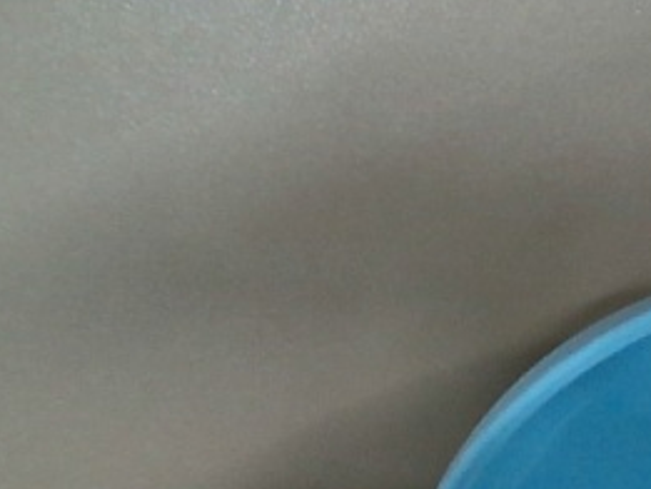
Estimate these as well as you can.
Out of point (382,415) and point (557,365), closest to the camera is point (557,365).
In the real scene, point (215,470) and point (245,338) are separated by 28 mm, point to point.
The picture puts point (245,338) at a depth of 188 mm.
The depth of point (467,88) is 177 mm.
Point (382,415) lies at a distance from point (467,88) of about 64 mm.
